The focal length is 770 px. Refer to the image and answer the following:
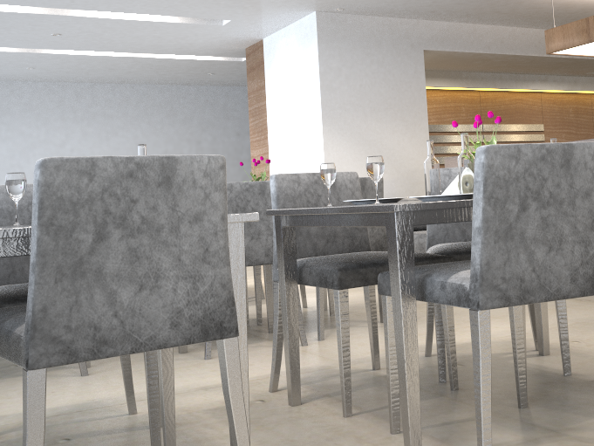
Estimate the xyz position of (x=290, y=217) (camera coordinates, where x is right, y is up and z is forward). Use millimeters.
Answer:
(-19, 18, 2490)

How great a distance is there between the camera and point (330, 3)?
7056 millimetres

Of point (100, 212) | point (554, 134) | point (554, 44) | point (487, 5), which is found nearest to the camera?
point (100, 212)

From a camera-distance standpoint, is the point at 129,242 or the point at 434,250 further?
the point at 434,250

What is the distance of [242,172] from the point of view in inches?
468

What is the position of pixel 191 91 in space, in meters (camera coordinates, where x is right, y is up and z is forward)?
(-1.58, 1.97, 11.53)

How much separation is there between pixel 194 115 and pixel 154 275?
403 inches

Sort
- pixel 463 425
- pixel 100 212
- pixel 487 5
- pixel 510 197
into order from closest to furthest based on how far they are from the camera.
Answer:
pixel 100 212
pixel 510 197
pixel 463 425
pixel 487 5

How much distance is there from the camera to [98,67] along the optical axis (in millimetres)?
9759

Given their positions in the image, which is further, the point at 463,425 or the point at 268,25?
the point at 268,25

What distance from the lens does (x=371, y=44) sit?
25.0 ft

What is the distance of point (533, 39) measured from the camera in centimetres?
857

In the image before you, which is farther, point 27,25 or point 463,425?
point 27,25

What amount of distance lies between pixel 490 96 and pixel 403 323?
8524 millimetres

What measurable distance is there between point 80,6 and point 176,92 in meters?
4.61

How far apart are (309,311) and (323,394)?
6.67 feet

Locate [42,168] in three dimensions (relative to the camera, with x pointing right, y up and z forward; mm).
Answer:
(-457, 99, 1412)

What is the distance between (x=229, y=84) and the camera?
38.0 ft

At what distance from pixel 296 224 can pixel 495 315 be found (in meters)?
1.99

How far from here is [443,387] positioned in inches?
105

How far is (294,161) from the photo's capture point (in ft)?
26.1

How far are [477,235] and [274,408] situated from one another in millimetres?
1069

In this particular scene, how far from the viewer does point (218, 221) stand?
63.1 inches
